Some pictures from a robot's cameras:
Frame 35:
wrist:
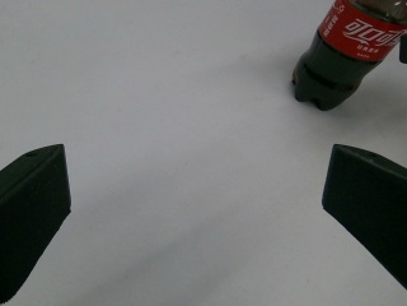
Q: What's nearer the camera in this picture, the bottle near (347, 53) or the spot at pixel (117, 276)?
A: the spot at pixel (117, 276)
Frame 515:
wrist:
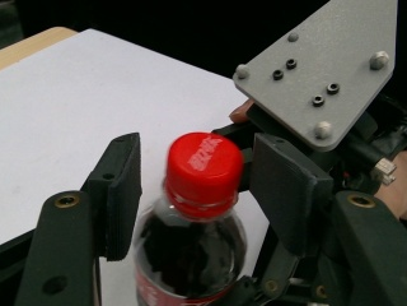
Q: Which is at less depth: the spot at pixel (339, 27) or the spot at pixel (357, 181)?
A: the spot at pixel (339, 27)
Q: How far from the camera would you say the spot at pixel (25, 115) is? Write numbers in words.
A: thirty-eight centimetres
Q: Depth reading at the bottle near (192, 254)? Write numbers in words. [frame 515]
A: thirteen centimetres
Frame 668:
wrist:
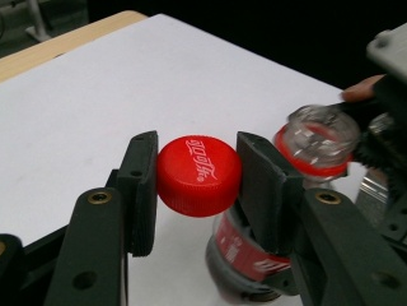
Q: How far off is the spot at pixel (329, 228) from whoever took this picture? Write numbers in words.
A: six centimetres
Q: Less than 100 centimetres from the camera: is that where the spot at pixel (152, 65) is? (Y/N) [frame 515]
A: Y
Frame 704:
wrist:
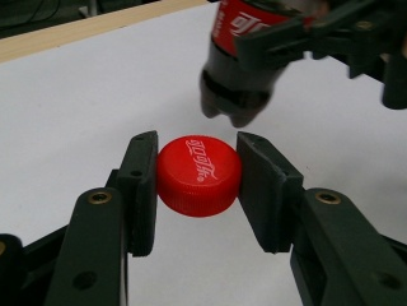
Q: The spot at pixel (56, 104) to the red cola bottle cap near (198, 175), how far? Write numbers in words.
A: thirty centimetres
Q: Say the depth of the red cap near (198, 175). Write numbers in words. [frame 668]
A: ten centimetres
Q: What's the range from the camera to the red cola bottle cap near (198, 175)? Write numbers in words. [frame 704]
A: ten centimetres
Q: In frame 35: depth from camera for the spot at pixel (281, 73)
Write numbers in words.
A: thirty-two centimetres
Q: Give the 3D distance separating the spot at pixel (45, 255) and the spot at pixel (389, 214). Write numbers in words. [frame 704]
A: thirty-six centimetres
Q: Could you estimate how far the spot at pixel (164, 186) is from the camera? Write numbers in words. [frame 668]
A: ten centimetres
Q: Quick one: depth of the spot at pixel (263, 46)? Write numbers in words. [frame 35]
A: thirty-four centimetres
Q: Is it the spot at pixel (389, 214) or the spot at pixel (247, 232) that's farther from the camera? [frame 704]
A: the spot at pixel (389, 214)
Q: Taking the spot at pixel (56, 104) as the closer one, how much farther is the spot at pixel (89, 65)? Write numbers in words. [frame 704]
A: six centimetres
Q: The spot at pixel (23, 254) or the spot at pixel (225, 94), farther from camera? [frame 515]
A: the spot at pixel (225, 94)
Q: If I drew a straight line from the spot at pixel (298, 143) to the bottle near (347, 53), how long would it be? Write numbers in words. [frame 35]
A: nine centimetres
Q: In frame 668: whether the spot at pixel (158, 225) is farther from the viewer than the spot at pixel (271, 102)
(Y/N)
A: N
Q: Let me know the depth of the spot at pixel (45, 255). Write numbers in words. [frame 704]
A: seven centimetres
